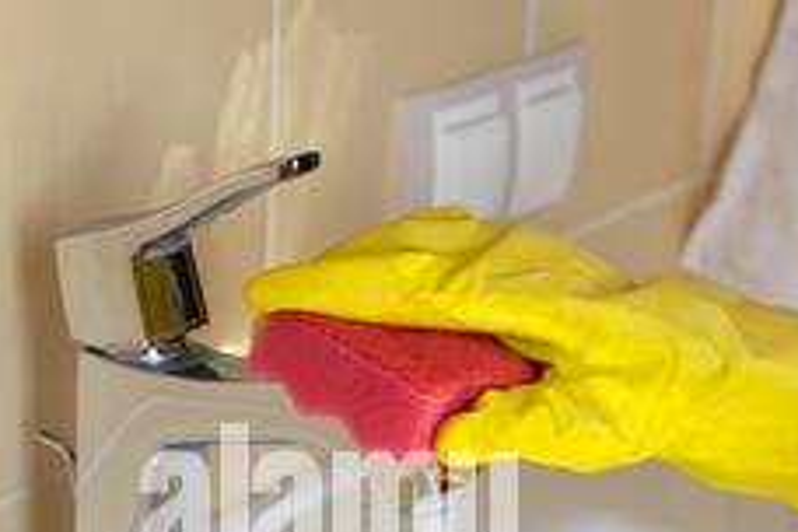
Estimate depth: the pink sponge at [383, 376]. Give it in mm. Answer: 1042 millimetres
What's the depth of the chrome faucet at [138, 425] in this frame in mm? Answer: 1107 millimetres
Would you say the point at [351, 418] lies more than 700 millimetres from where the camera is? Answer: yep
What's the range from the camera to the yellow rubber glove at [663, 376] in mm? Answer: 1057 millimetres
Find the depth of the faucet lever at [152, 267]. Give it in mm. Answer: 1082 millimetres
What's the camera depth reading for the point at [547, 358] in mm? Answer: 1059 millimetres
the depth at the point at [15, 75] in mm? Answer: 1101 millimetres
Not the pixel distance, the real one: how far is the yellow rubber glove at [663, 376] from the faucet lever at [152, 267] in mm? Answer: 165 millimetres
